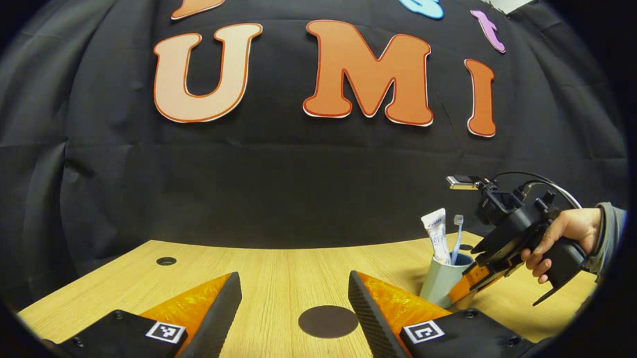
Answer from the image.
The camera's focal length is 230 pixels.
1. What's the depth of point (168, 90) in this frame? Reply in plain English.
Approximately 17.7 inches.
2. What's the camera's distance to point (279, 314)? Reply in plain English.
Maybe 12.1 inches.
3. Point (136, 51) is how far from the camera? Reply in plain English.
Around 15.4 inches.
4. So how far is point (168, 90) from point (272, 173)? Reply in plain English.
I get 15.4 inches.
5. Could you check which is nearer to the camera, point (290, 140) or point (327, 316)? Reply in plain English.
Point (327, 316), I think.
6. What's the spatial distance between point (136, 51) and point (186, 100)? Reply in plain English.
Close to 12.2 inches.
